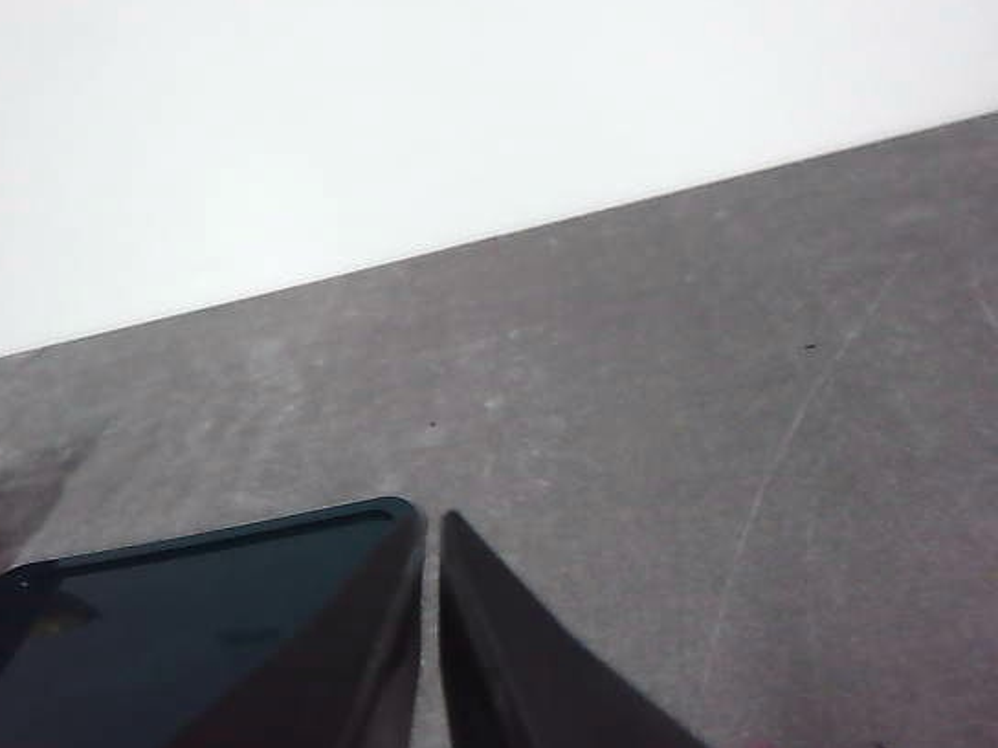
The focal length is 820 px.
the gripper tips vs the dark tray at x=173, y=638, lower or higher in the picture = Higher.
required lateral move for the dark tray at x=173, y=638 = Left.
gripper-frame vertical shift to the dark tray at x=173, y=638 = Down: 21.2 centimeters.
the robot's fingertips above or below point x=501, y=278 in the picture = Below.
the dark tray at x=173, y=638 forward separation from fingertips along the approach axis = 22.4 centimeters.
